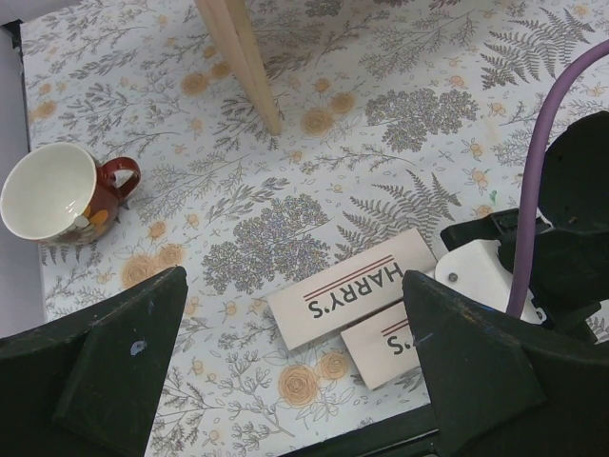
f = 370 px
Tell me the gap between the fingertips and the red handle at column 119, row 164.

Approximately 32.3cm

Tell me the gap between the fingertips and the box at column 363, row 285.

Approximately 22.3cm

